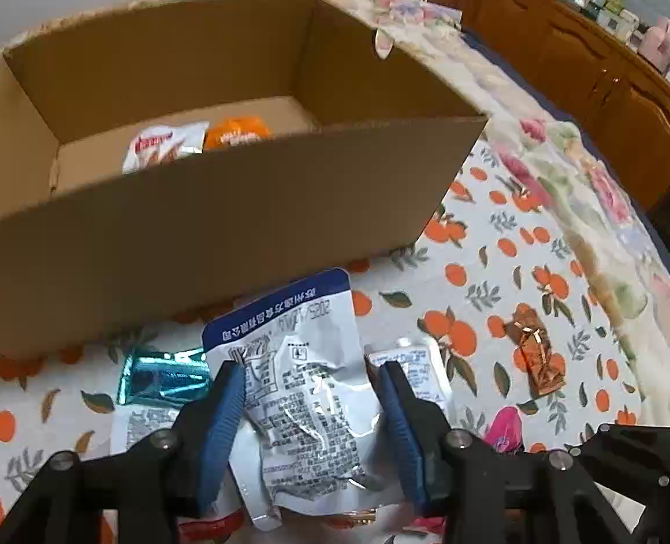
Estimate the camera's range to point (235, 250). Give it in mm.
About 173 mm from the camera.

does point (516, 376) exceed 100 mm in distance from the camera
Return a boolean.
true

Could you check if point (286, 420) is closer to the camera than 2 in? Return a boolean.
false

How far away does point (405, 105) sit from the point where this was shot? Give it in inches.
Maybe 9.0 in.

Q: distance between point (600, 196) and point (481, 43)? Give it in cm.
Close to 64.9 cm.

